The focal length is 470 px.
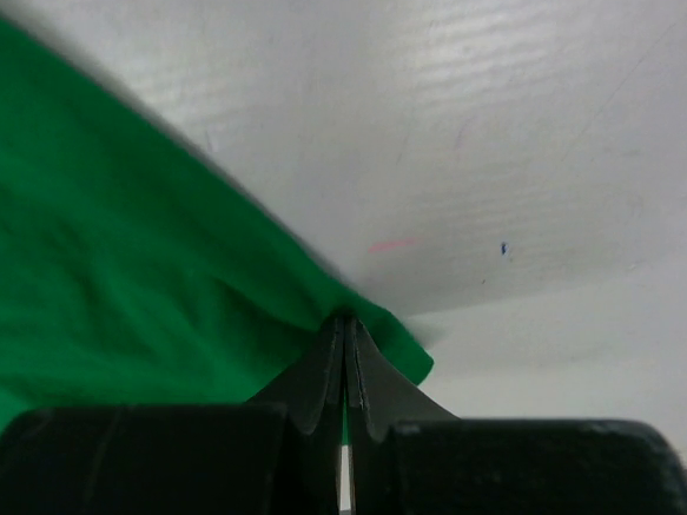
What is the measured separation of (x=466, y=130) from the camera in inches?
4.46

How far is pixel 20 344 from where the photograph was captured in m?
0.155

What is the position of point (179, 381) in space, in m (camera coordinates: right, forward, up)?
(-0.060, 0.168, -0.045)

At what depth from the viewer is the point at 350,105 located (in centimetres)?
10.9

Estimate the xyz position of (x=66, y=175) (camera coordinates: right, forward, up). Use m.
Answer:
(-0.071, 0.119, 0.021)

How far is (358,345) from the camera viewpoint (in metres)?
0.114

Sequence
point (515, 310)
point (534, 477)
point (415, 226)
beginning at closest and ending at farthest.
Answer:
1. point (534, 477)
2. point (415, 226)
3. point (515, 310)

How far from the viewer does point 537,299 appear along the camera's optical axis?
14.9 centimetres

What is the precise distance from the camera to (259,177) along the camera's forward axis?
0.392 ft

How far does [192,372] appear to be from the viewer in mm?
165

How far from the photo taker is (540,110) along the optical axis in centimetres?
11.0

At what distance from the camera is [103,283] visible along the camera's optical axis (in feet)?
0.469

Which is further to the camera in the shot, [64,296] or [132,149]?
[64,296]

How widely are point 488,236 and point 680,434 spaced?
0.158 meters

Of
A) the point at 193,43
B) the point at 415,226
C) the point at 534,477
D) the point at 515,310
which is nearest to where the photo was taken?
the point at 534,477

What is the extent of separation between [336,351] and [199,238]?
53 mm

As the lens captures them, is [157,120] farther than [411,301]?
No

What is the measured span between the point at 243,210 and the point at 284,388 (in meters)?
0.056

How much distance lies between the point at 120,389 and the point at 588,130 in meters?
0.176

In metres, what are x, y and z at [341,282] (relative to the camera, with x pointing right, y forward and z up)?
(-0.001, 0.142, -0.008)

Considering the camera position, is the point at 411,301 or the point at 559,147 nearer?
the point at 559,147

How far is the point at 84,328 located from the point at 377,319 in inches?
3.79

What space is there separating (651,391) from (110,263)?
206 millimetres
